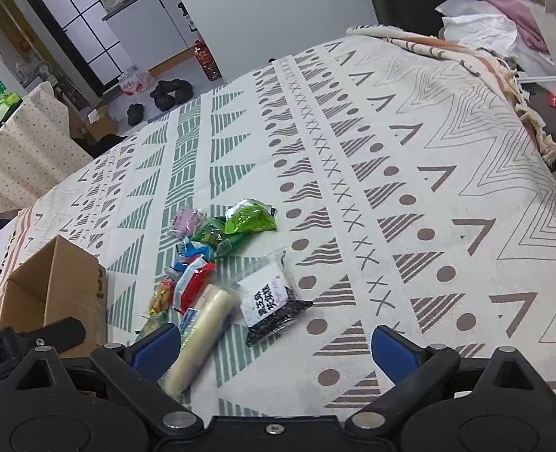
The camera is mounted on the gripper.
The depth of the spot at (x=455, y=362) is 7.5 cm.
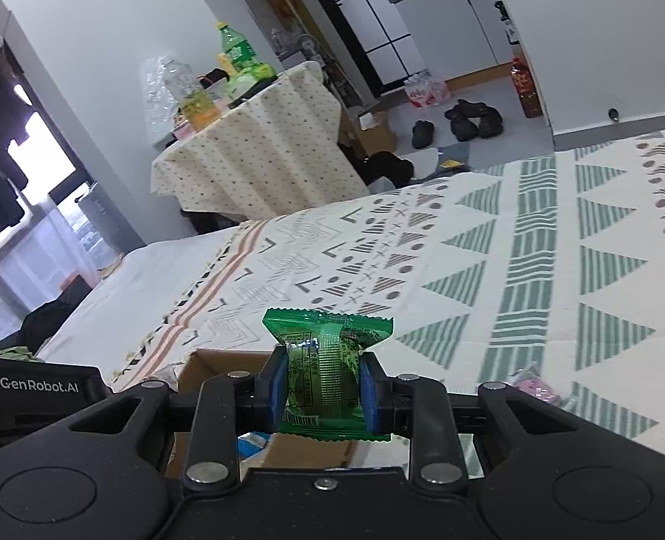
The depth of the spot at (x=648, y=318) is 23.9 cm.
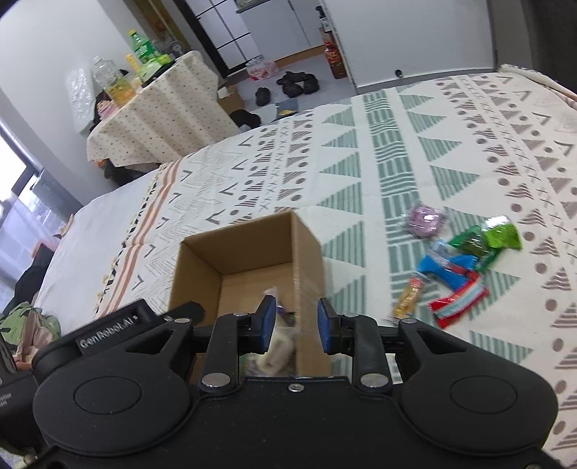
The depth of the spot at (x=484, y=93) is 37.9 cm.
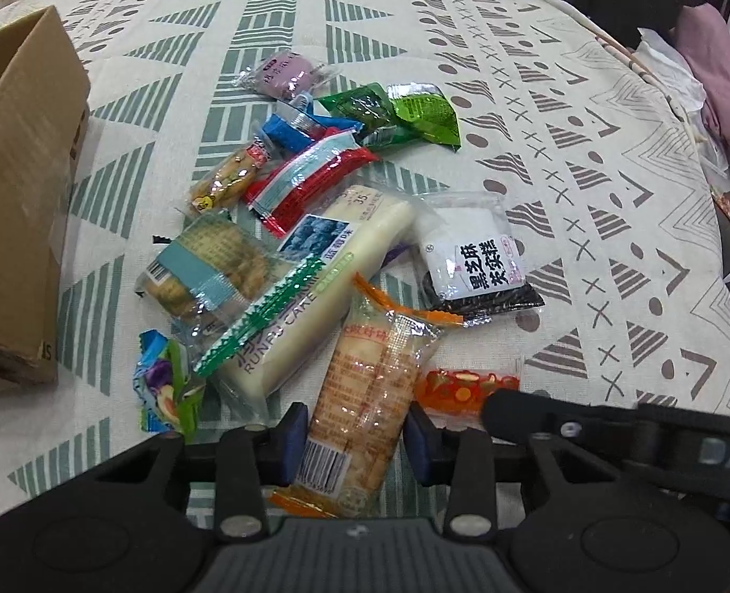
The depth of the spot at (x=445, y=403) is 15.6 cm.
